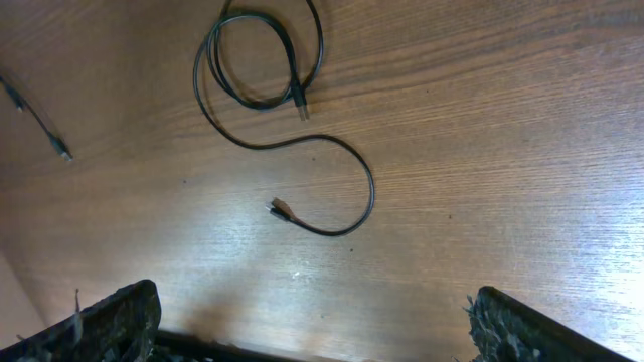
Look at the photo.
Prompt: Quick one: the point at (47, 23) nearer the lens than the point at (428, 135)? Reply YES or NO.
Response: NO

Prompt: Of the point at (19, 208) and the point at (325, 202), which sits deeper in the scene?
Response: the point at (19, 208)

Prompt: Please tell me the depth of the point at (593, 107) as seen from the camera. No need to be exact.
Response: ~20 centimetres

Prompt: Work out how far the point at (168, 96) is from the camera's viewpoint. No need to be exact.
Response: ~36 centimetres

